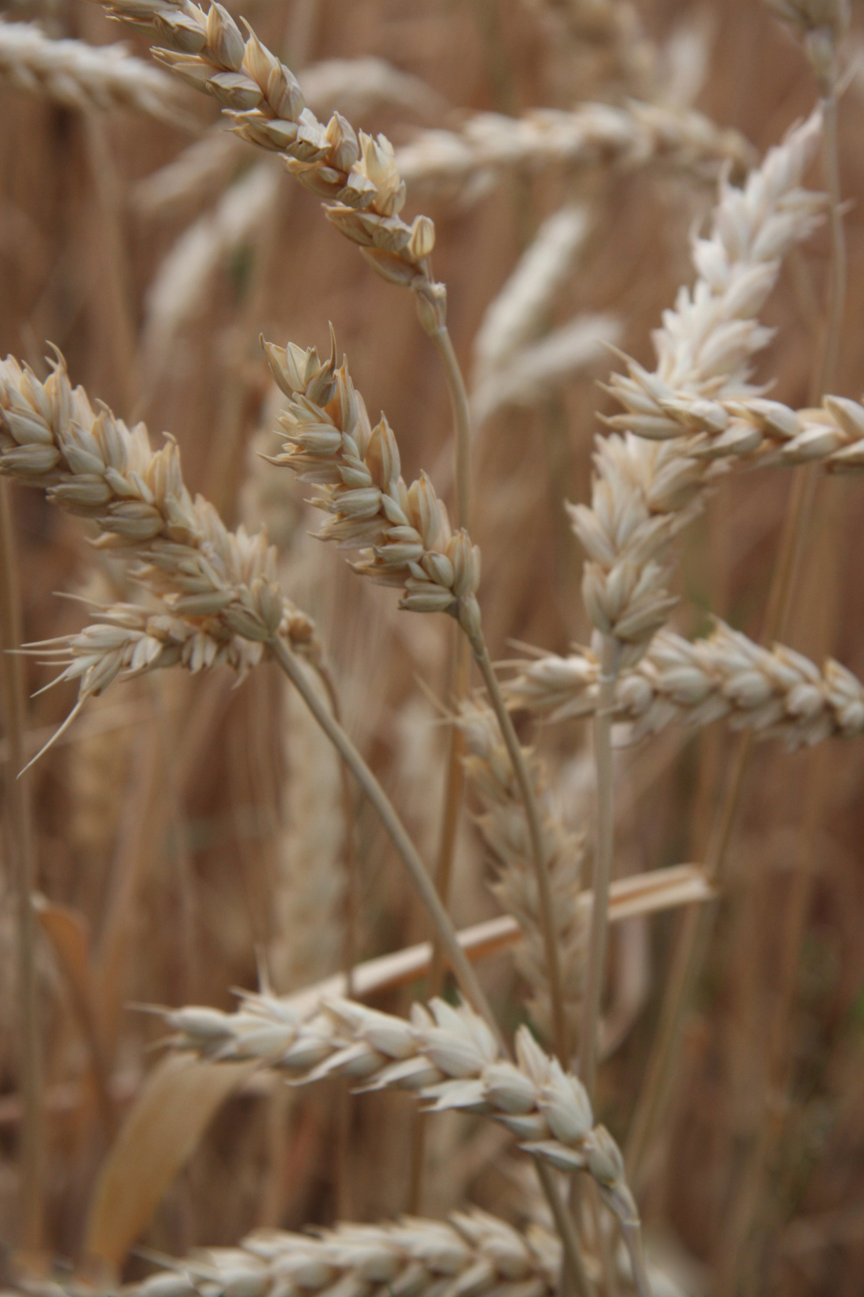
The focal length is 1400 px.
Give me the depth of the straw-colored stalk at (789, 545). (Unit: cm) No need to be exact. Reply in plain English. 26 cm from the camera.
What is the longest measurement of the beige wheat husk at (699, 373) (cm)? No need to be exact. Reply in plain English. About 9 cm, I think.
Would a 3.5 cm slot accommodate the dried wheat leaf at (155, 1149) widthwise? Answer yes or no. Yes.
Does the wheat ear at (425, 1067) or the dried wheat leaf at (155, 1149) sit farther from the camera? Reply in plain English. Farther: the dried wheat leaf
